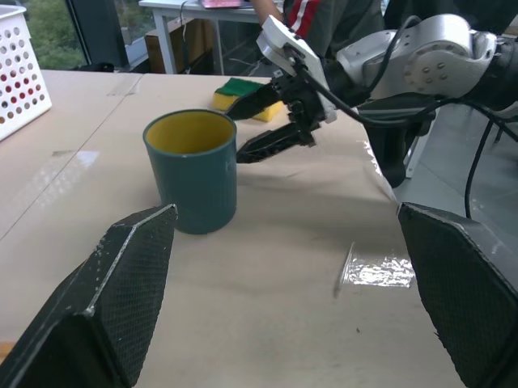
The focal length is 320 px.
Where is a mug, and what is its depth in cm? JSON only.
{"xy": [195, 170], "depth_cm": 25.9}
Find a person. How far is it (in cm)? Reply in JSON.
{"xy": [324, 17], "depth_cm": 81.2}
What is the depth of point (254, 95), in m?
0.352
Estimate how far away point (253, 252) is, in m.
0.286
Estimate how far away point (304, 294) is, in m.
0.255
